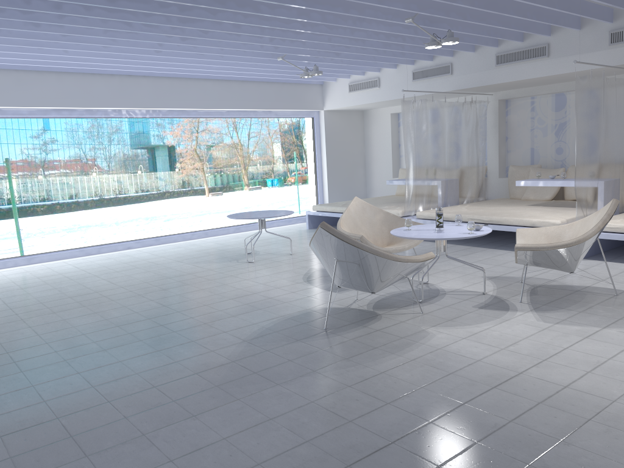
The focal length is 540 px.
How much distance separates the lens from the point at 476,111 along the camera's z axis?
313 inches

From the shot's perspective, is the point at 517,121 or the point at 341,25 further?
the point at 517,121

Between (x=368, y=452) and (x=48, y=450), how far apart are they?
140cm

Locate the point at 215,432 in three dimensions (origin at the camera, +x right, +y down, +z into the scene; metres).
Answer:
(-0.44, 0.90, 2.44)

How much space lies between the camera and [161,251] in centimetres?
754

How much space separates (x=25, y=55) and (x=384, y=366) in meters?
5.46

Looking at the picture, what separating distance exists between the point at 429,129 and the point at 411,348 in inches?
181

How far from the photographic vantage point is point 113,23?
16.3 ft

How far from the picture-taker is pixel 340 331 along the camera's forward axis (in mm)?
3734

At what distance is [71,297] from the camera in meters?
5.16

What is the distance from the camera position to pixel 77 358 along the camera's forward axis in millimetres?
3484

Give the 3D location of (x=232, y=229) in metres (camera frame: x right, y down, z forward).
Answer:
(-1.31, -0.08, 8.93)

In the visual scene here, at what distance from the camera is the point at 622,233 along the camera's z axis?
521 cm

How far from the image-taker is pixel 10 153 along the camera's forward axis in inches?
325

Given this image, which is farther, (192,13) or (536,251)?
(192,13)

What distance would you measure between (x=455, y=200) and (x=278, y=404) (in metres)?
5.78

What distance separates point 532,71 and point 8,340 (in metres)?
6.29

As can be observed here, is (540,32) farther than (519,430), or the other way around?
(540,32)

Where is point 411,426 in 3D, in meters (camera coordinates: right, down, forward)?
(0.44, 0.85, 2.40)

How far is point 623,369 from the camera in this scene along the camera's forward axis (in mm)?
2863

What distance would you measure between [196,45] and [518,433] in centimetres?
506

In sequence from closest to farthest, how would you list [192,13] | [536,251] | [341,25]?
[536,251] < [192,13] < [341,25]

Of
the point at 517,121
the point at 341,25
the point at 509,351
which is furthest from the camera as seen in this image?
the point at 517,121
